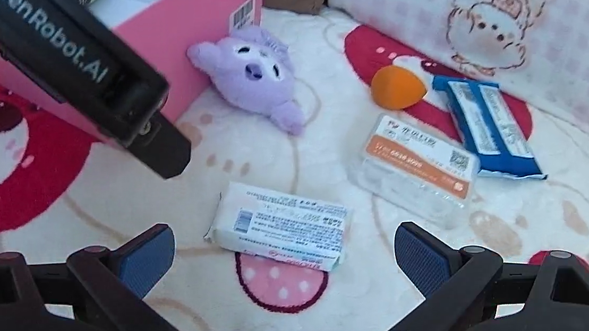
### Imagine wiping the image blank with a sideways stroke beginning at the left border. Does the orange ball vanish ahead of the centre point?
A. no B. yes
A

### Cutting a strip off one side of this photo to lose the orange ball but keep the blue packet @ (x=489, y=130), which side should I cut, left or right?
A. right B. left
B

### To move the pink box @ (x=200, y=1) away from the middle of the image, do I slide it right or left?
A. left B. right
A

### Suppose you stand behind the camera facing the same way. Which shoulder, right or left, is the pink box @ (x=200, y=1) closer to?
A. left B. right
A

